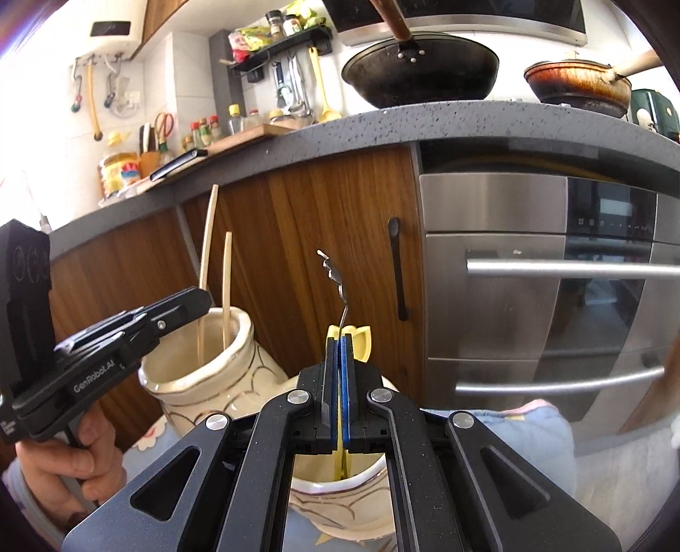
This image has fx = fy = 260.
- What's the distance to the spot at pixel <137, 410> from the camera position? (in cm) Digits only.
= 35.9
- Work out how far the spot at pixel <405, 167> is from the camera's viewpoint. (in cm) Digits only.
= 29.7
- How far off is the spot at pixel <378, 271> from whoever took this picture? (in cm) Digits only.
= 37.7
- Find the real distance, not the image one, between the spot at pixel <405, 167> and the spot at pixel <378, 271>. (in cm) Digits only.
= 15.2
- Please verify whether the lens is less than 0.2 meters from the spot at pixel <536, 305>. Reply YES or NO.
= NO
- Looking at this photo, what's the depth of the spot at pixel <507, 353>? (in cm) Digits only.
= 35.0
